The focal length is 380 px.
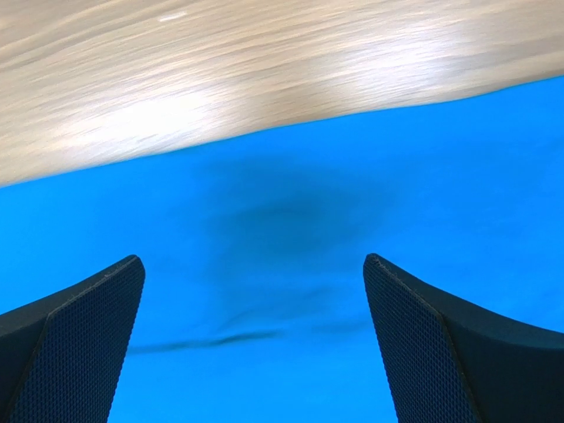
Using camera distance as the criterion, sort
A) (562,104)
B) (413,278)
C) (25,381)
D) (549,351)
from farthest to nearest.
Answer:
(562,104), (413,278), (25,381), (549,351)

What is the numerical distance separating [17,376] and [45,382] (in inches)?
0.42

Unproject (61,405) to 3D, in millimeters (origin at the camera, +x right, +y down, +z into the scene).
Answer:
(-53, 47, 89)

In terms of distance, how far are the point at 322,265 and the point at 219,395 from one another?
0.10 meters

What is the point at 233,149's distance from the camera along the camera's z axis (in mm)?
189

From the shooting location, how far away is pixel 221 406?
229mm

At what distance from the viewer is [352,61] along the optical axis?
17.7 cm

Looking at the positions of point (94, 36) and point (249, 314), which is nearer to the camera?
point (94, 36)

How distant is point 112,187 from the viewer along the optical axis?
0.642 feet

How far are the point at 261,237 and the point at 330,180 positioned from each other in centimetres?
4.6

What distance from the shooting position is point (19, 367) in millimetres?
74

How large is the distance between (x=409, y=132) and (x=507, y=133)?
0.04 meters

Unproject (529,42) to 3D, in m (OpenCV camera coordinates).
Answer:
(0.107, -0.074, 0.171)

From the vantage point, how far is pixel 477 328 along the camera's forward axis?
0.08 m

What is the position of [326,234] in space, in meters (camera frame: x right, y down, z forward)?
(0.022, 0.012, 0.197)

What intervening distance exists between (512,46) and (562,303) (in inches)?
5.07

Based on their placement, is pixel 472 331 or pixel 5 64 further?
pixel 5 64

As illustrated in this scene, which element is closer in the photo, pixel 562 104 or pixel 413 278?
pixel 413 278

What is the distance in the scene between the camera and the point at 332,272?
202 mm

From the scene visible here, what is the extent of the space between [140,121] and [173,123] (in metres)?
0.02

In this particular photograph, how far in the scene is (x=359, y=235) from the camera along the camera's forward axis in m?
0.20

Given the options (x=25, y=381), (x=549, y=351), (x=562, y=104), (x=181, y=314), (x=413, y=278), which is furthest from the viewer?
(x=181, y=314)

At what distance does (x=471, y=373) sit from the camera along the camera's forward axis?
74 mm
